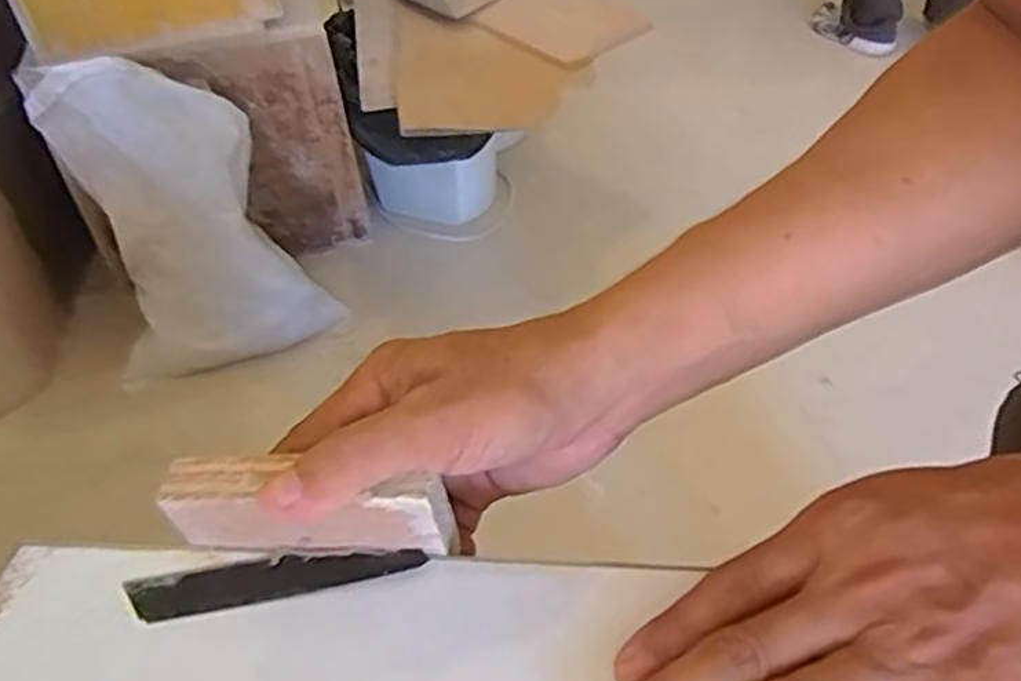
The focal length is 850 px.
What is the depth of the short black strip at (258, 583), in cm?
28.9
